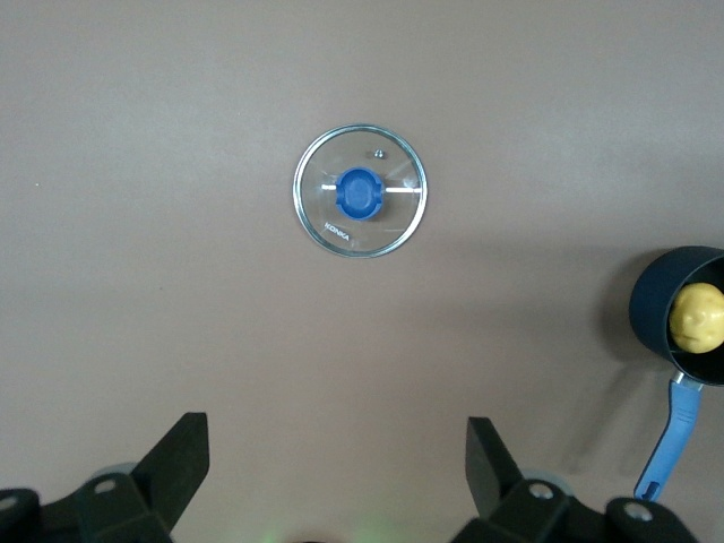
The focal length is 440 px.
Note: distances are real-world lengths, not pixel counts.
1. how far is it pixel 477,485 to pixel 463,57
~53.4 cm
2. Give me the depth of pixel 96,18.
Estimated at 53.3 cm.
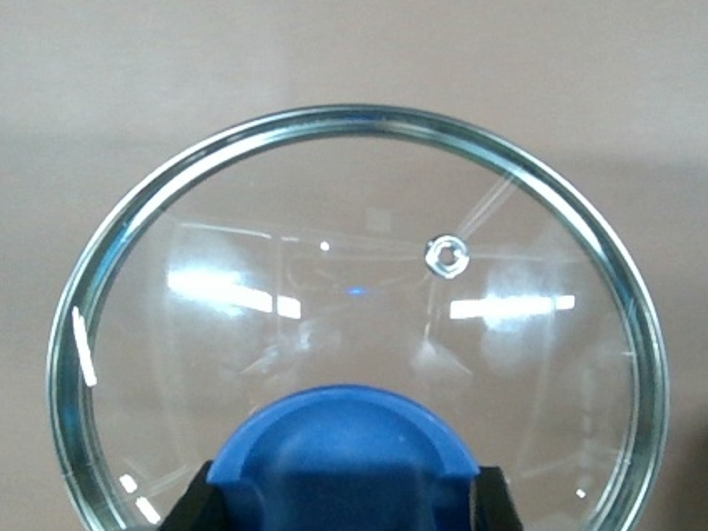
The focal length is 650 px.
3. how far is it pixel 323,134 to pixel 453,112
~24.0 cm
4. Give me the depth of pixel 453,112.
Estimated at 39.7 cm.
